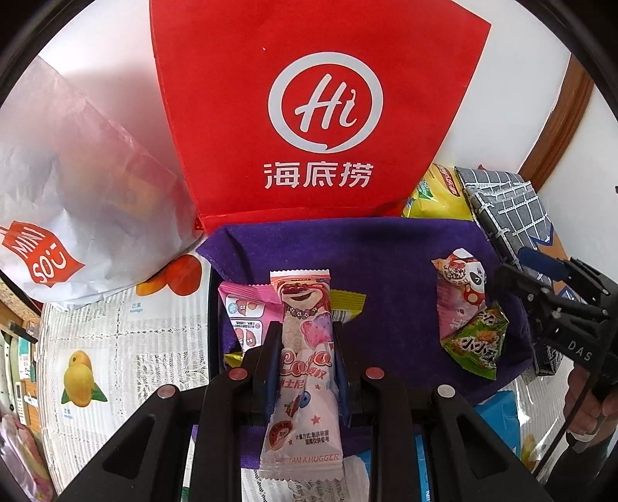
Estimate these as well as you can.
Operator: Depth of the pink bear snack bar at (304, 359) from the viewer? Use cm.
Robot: 9.2 cm.
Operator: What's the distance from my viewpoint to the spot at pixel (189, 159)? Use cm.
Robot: 15.2 cm.
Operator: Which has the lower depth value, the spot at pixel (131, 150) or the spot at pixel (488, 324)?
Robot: The spot at pixel (131, 150).
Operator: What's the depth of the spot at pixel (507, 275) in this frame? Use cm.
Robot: 13.0 cm.
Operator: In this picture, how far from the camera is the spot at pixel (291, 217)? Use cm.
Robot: 23.1 cm.
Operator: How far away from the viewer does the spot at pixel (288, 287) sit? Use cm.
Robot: 12.7 cm.
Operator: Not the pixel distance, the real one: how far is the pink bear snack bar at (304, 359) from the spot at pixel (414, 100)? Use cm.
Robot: 19.0 cm.
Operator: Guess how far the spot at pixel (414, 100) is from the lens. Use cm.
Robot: 13.2 cm.
